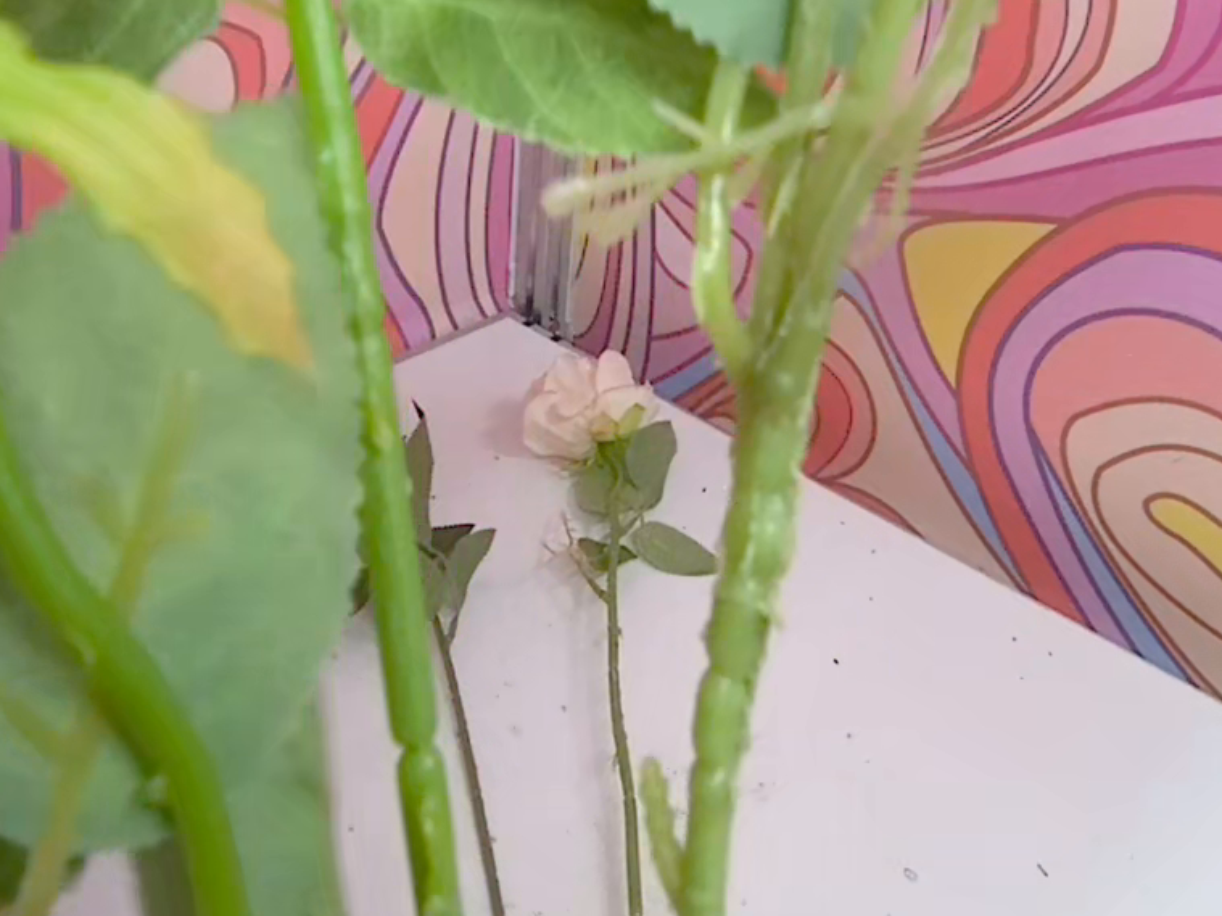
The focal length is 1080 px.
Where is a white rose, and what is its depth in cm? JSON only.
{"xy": [585, 403], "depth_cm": 65.2}
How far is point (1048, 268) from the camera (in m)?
0.618
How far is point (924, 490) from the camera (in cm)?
72.4
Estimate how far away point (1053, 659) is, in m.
0.585
